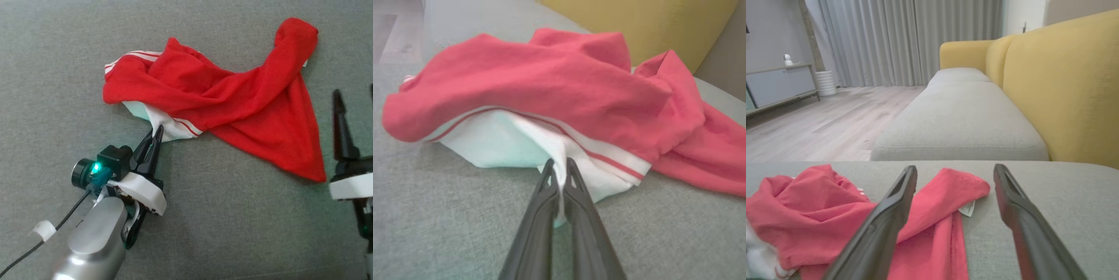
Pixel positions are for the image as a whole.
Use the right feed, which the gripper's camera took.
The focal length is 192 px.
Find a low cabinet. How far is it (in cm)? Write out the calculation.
Position in the image: (762, 85)
Edge pixels: (749, 72), (761, 110)
Size in pixels = √((761 − 749)² + (110 − 72)²) = 40 px
Physical size ≈ 36.0 cm
Depth = focal length × physical size / size in pixels = 192 × 36.0 / 40 = 172.8 cm
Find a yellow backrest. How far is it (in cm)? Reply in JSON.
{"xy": [1093, 85], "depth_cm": 44.2}
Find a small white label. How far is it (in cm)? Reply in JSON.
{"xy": [967, 208], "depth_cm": 26.8}
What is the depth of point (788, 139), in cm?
149.9
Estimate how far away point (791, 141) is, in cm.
145.6
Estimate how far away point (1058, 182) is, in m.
0.332
